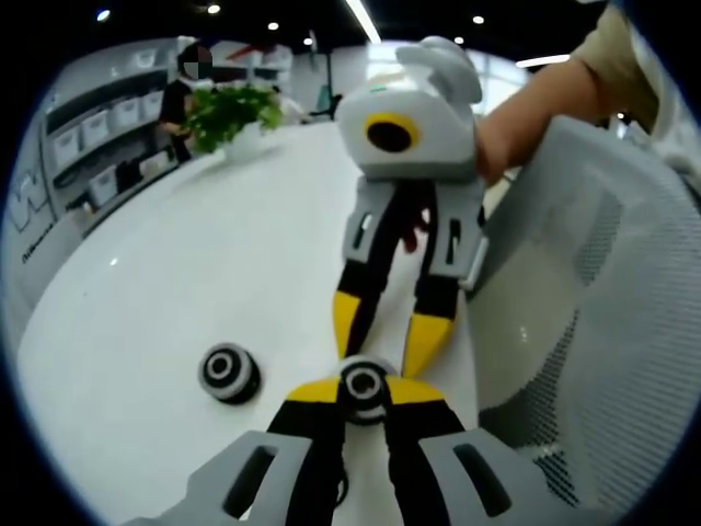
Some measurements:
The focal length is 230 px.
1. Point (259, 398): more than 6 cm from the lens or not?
Yes.
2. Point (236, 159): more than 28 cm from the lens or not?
Yes.
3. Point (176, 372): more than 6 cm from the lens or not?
Yes.
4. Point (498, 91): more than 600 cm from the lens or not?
No.
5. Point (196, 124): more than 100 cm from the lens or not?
No.
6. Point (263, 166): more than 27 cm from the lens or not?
Yes.
